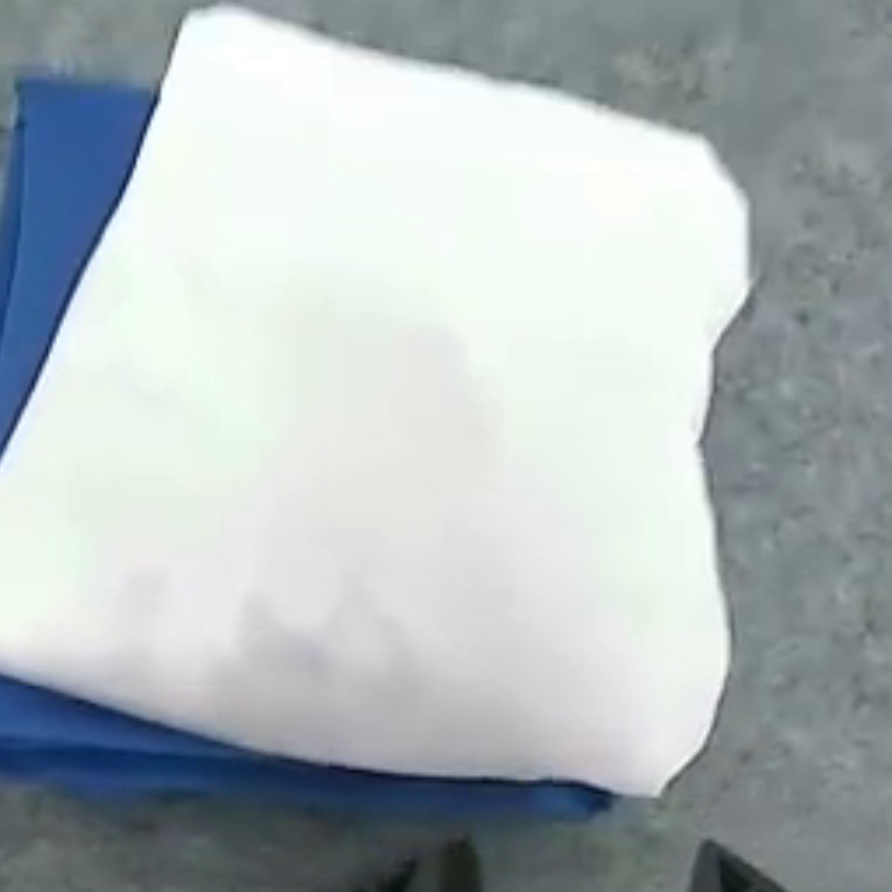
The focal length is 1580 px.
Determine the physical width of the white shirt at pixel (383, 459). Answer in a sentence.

My estimate is 121 mm.

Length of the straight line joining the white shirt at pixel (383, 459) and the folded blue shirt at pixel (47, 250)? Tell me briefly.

roughly 75 mm

